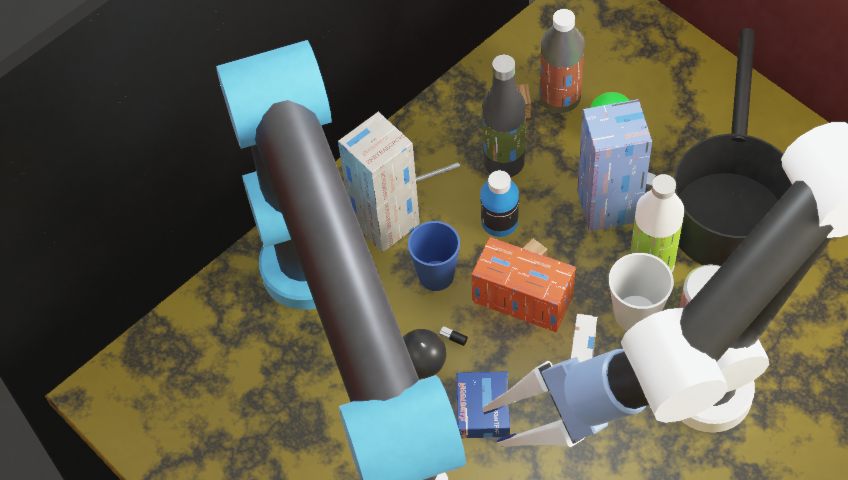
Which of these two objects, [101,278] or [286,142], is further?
[101,278]

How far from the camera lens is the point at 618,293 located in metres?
2.142

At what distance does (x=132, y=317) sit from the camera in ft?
8.075

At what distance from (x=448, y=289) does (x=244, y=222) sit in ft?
1.567

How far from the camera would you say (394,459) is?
5.221 ft

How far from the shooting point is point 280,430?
6.856ft

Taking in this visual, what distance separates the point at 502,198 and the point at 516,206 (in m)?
0.036

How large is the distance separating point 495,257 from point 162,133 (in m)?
0.502

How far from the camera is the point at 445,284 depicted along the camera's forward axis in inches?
85.69

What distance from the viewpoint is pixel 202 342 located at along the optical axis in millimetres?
2163

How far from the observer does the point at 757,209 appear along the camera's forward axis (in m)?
2.230

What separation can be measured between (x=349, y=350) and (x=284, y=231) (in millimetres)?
415

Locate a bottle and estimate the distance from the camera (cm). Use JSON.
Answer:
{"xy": [504, 120], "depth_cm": 216.1}

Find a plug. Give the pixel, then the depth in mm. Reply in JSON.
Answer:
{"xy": [453, 336], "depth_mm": 2137}

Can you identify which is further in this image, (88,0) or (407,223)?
(407,223)

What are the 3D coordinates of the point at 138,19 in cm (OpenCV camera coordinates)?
(-36.5, -28.2, 201.5)

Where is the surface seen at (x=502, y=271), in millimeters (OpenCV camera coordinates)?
(105, 42, 2111)

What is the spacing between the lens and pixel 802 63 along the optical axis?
2.416 metres

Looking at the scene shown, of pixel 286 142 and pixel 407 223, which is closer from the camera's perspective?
pixel 286 142
